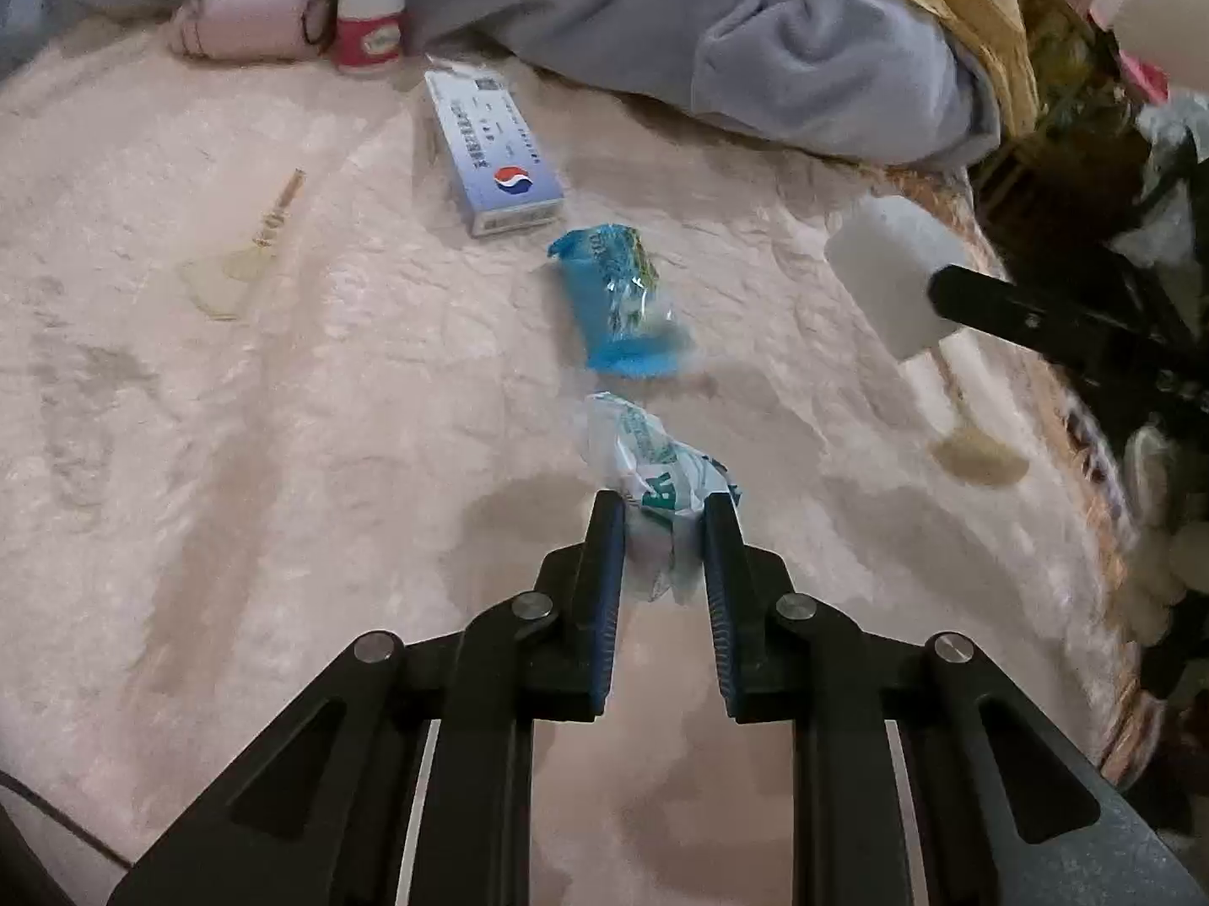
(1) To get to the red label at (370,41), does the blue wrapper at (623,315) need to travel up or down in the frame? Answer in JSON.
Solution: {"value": "up"}
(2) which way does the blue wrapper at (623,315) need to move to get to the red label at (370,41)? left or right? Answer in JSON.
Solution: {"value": "left"}
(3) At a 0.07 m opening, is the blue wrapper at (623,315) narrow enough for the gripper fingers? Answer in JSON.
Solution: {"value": true}
